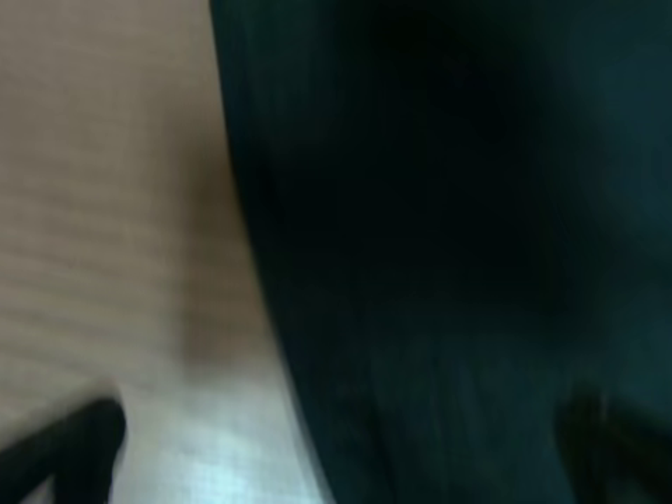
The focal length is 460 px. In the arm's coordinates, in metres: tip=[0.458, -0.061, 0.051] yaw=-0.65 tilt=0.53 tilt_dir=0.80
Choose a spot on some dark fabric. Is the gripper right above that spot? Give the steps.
Dark fabric: at (507, 156)
Where the gripper would land: (326, 364)
Gap right in the picture: about 0.062 m
Gap up in the picture: about 0.072 m
Picture right, in the arm's axes = (cos(yaw), sin(yaw)) = (cos(-0.65), sin(-0.65)) = (0.796, -0.605)
Picture up, in the arm's axes = (-sin(yaw), cos(yaw)) = (0.605, 0.796)
Move = gap right * picture right + gap up * picture up = 0.062 * (0.796, -0.605) + 0.072 * (0.605, 0.796) = (0.093, 0.020) m
Goal = tip + move = (0.458, -0.061) + (0.093, 0.020) = (0.551, -0.041) m
Length of the move = sqrt(0.093^2 + 0.020^2) = 0.095 m
Lined up (within 0.02 m)? 0.095 >= 0.02, so no
